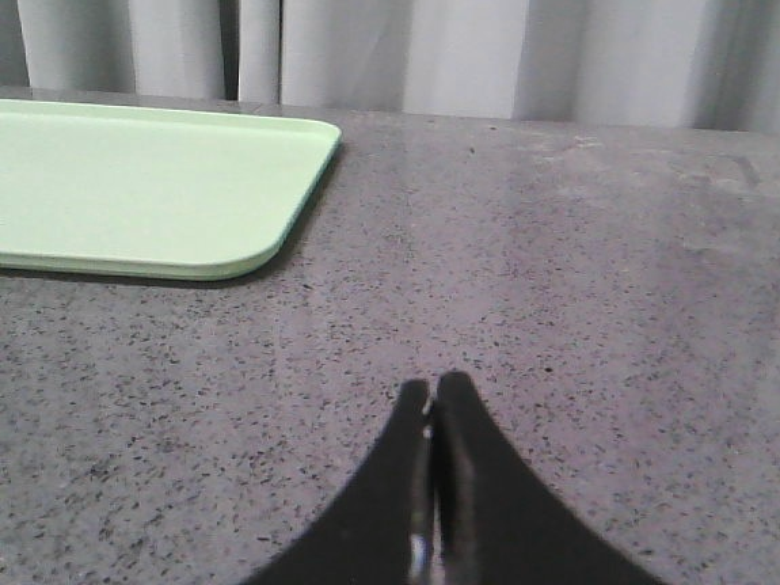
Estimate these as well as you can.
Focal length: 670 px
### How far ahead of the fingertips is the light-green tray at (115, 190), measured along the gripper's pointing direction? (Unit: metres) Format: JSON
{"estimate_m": 0.308}

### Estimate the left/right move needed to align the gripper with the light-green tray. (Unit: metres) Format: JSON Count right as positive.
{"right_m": -0.203}

